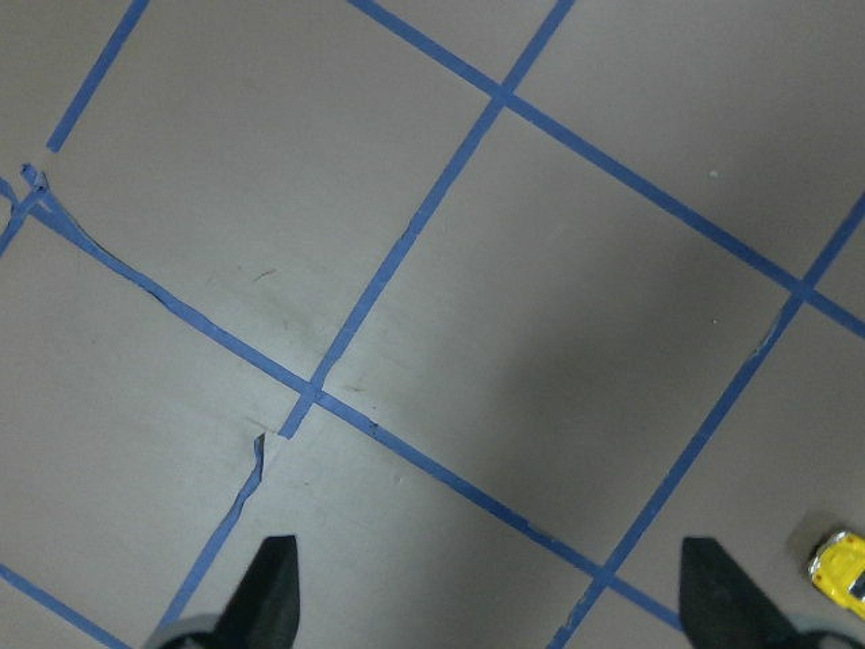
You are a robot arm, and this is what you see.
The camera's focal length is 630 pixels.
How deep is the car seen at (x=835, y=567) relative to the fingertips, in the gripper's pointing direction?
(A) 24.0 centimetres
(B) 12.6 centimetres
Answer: A
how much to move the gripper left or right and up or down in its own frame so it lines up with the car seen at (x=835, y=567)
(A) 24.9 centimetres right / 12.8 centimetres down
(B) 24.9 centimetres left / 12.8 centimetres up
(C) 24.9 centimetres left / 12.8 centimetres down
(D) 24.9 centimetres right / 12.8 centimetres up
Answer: A
